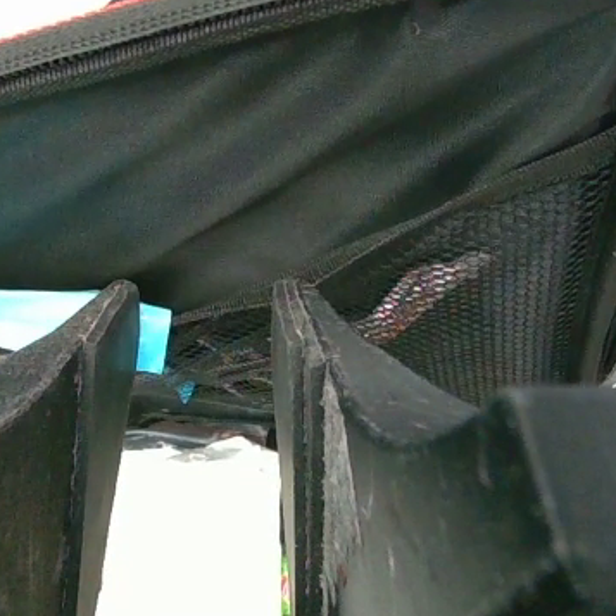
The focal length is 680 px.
To grasp the blue packet at (7, 320), the jaws have to slide left.
